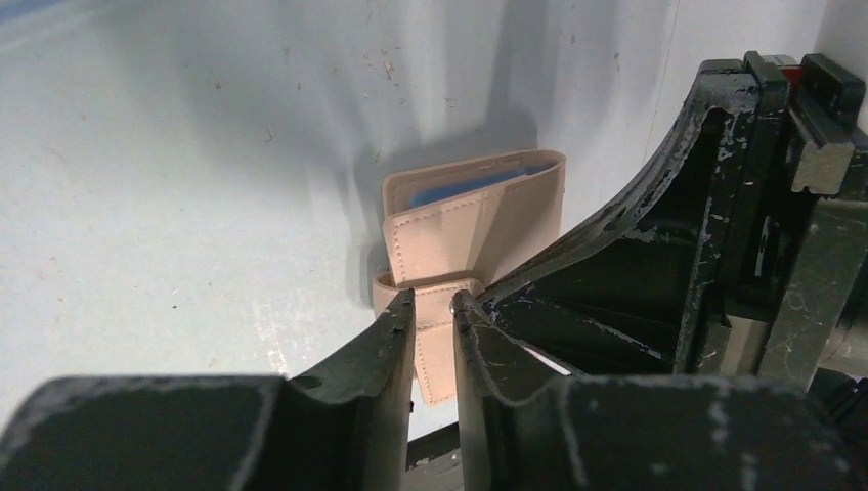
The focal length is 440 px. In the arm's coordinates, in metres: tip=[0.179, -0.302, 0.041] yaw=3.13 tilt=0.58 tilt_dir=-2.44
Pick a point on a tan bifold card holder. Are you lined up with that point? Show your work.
Tan bifold card holder: pixel (462, 234)
Going straight down, the gripper lands at: (408, 272)
Gap right in the picture: about 0.022 m
Gap up in the picture: about 0.012 m
Picture right, in the arm's axes = (cos(yaw), sin(yaw)) = (cos(3.13), sin(3.13)) = (-1.000, 0.012)
Picture up, in the arm's axes = (-sin(yaw), cos(yaw)) = (-0.012, -1.000)
Move = gap right * picture right + gap up * picture up = 0.022 * (-1.000, 0.012) + 0.012 * (-0.012, -1.000) = (-0.022, -0.012) m
Goal = tip + move = (0.179, -0.302) + (-0.022, -0.012) = (0.157, -0.314) m
Length of the move = sqrt((-0.022)^2 + (-0.012)^2) = 0.025 m
Lined up (within 0.02 m)? 0.025 >= 0.02, so no
